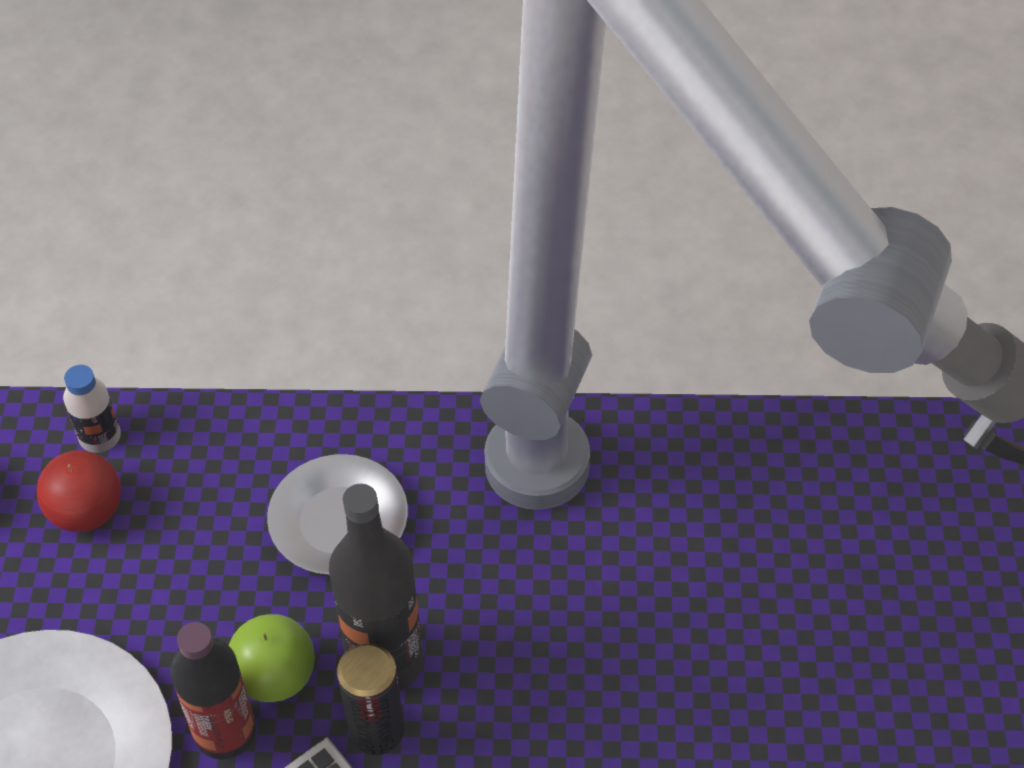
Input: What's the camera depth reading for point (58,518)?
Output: The distance from the camera to point (58,518) comes out to 6.1 ft.
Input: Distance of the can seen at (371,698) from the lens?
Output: Seen from the camera, the can seen at (371,698) lies at a depth of 5.5 ft.
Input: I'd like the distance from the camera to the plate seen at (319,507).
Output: The distance from the camera to the plate seen at (319,507) is 6.3 ft.
